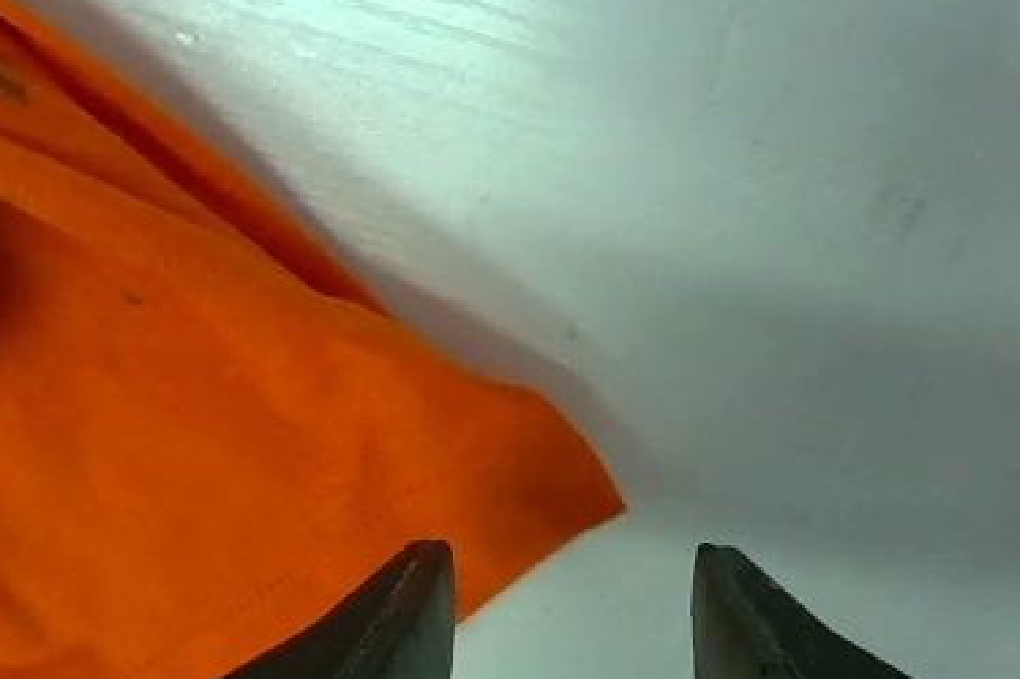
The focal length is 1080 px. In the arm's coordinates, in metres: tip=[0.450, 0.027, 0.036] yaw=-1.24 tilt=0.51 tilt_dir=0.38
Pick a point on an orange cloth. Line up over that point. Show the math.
Orange cloth: pixel (66, 432)
Spot straight below the gripper: (575, 492)
Offset right in the image ≈ -0.082 m
Offset up in the image ≈ 0.009 m
Image right, in the arm's axes = (cos(yaw), sin(yaw)) = (cos(-1.24), sin(-1.24)) = (0.325, -0.946)
Image up, in the arm's axes = (-sin(yaw), cos(yaw)) = (0.946, 0.325)
Move = offset right × image right + offset up × image up = -0.082 × (0.325, -0.946) + 0.009 × (0.946, 0.325) = (-0.018, 0.080) m
Target = tip + move = (0.450, 0.027) + (-0.018, 0.080) = (0.432, 0.107) m
Distance to move = √((-0.018)² + 0.080²) = 0.082 m
Lined up before moving (within 0.02 m)? 0.082 ≥ 0.02, so no
